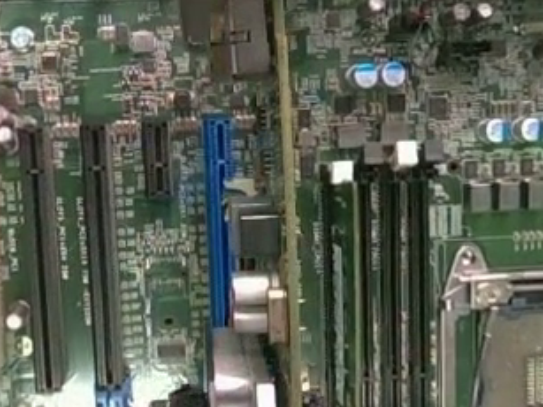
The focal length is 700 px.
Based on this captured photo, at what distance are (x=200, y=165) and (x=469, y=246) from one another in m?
0.10

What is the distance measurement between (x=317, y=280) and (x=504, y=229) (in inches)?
2.75

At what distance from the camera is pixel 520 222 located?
256mm

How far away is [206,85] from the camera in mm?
236

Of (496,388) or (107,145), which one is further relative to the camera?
(496,388)

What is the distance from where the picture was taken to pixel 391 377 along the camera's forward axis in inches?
9.95

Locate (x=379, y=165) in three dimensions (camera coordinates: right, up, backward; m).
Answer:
(0.035, 0.013, -0.233)

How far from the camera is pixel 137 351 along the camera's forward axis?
0.789 feet

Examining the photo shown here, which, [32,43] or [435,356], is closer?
[32,43]

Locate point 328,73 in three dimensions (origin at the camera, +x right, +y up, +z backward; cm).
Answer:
(1.9, 4.5, -24.2)

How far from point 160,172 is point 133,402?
8.2cm

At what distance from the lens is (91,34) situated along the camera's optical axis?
9.02 inches

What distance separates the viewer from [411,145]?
0.751 ft

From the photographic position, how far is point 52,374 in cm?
23.5

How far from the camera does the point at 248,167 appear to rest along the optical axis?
0.787ft

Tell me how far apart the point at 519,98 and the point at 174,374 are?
15.5cm
